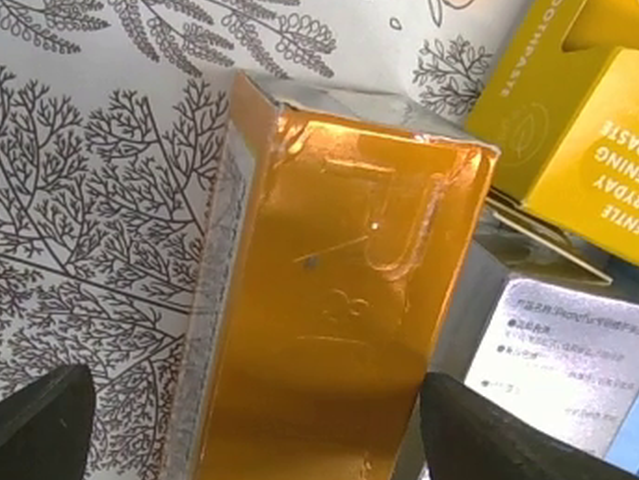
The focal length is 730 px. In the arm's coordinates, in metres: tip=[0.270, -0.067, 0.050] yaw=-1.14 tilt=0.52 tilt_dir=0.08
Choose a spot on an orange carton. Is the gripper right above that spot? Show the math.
Orange carton: pixel (312, 460)
Spot straight below the gripper: (253, 387)
Gap right in the image ≈ 0.009 m
Gap up in the image ≈ -0.010 m
Image right, in the arm's axes = (cos(yaw), sin(yaw)) = (cos(-1.14), sin(-1.14)) = (0.418, -0.909)
Image up, in the arm's axes = (-sin(yaw), cos(yaw)) = (0.909, 0.418)
Move = gap right × image right + gap up × image up = 0.009 × (0.418, -0.909) + (-0.010) × (0.909, 0.418) = (-0.005, -0.012) m
Target = tip + move = (0.270, -0.067) + (-0.005, -0.012) = (0.265, -0.079) m
Distance to move = √((-0.005)² + (-0.012)²) = 0.013 m
Lined up (within 0.02 m)? 0.013 < 0.02, so yes
